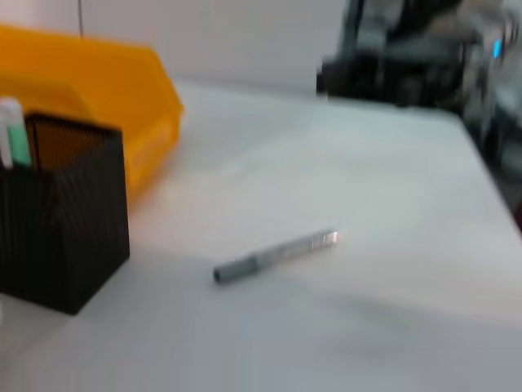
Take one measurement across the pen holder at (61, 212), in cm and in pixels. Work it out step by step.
Actual size ≈ 13.1 cm
Edges: (64, 119), (64, 313)
Size in the image = 313 − 119 = 194 px
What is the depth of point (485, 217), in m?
0.511
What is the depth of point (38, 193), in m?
0.280
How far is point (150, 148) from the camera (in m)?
0.448
